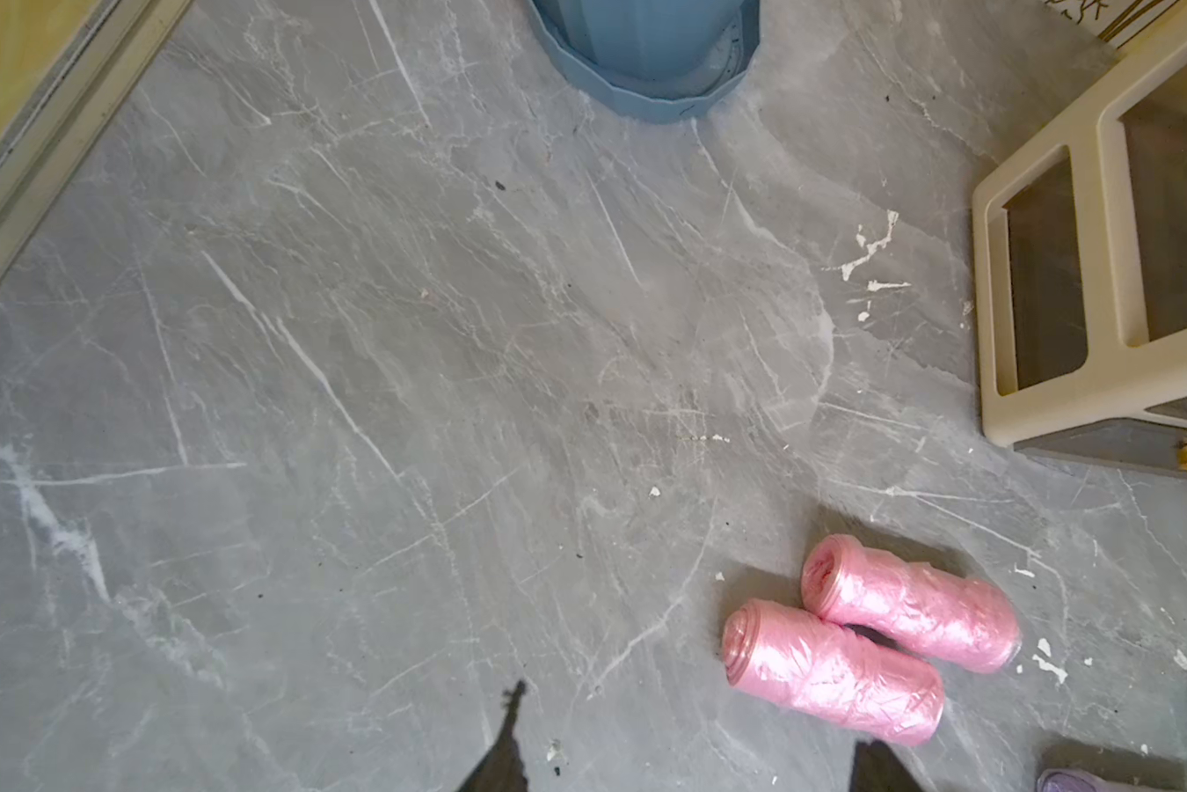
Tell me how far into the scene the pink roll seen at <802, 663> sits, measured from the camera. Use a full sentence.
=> The distance between the lens and the pink roll seen at <802, 663> is 25.5 cm.
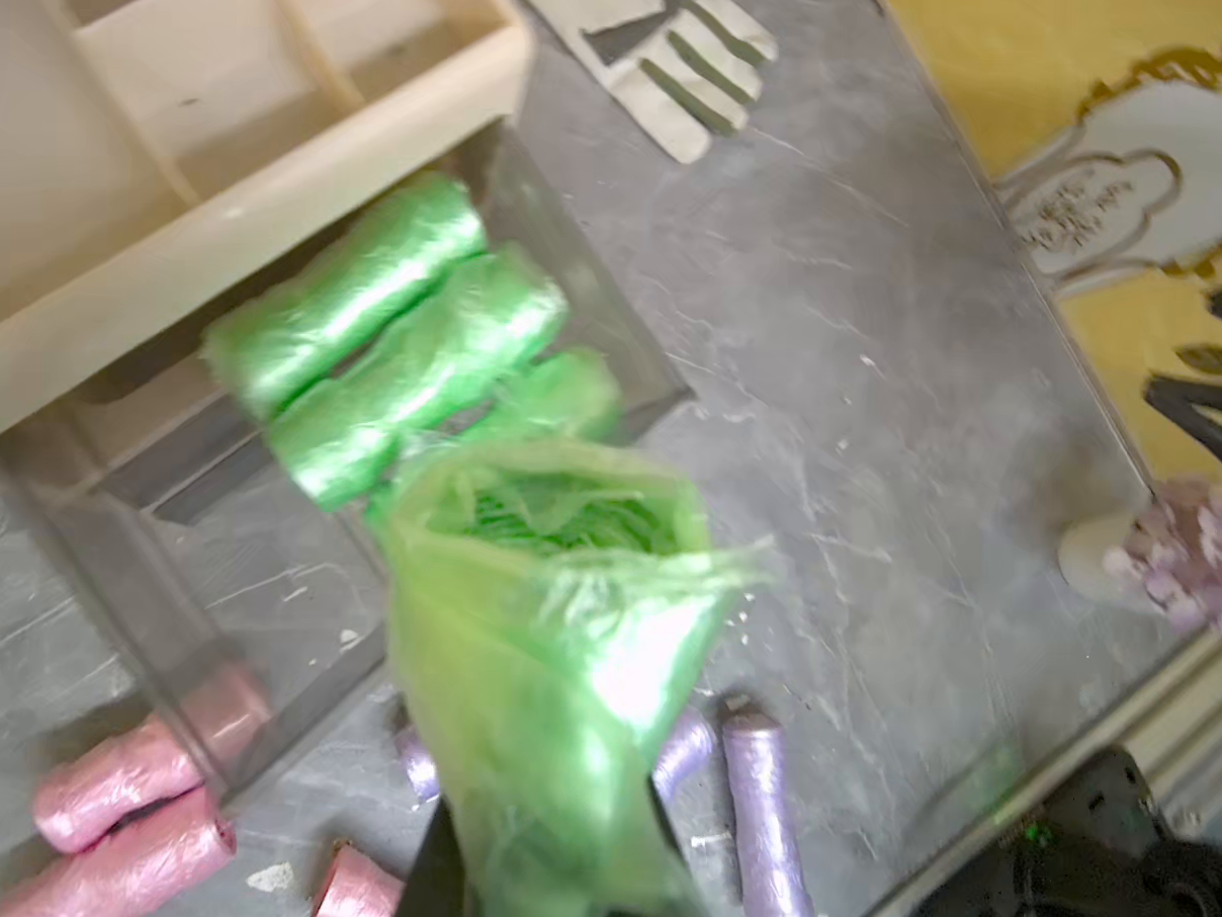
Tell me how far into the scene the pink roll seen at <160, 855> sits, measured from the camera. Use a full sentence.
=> The distance between the lens and the pink roll seen at <160, 855> is 32.2 cm.
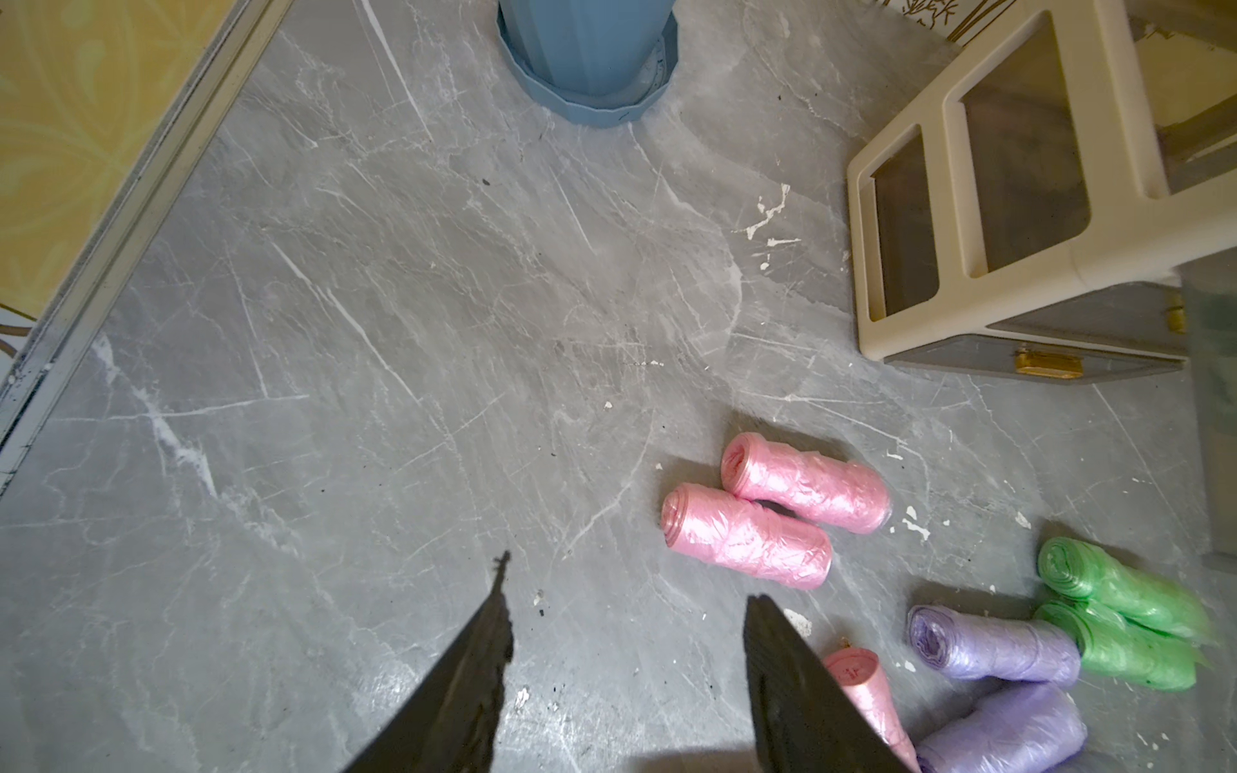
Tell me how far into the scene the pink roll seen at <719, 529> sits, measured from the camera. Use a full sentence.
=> The distance between the lens and the pink roll seen at <719, 529> is 24.8 cm.
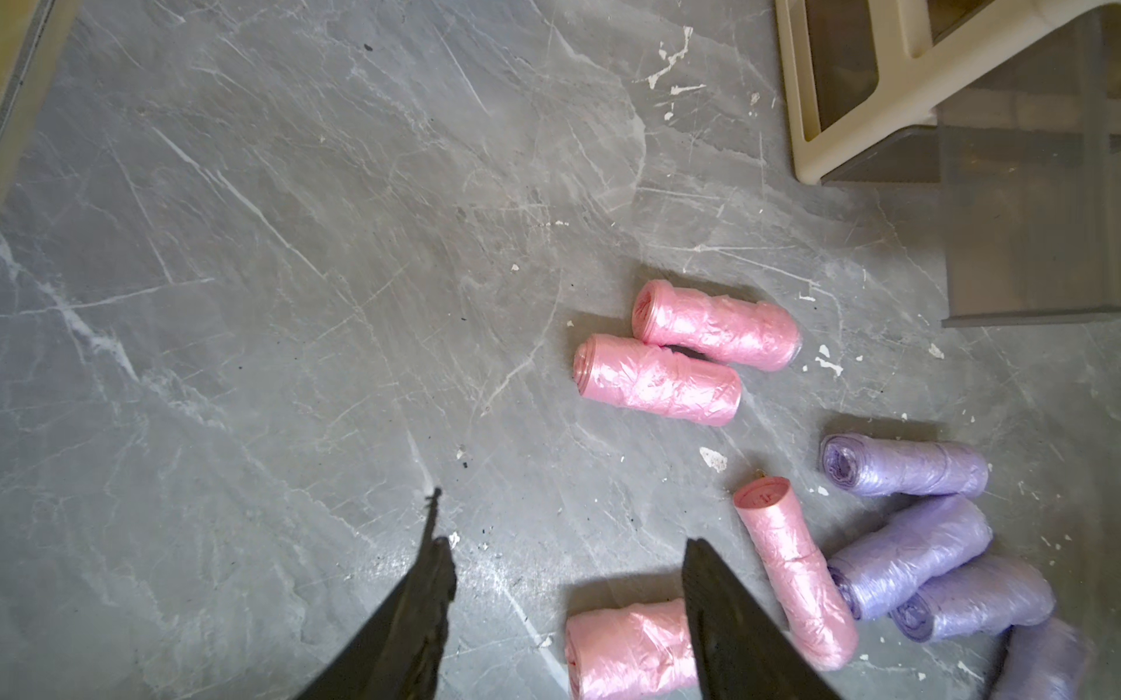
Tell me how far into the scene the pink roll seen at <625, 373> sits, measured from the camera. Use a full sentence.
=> The distance between the lens and the pink roll seen at <625, 373> is 22.9 cm.
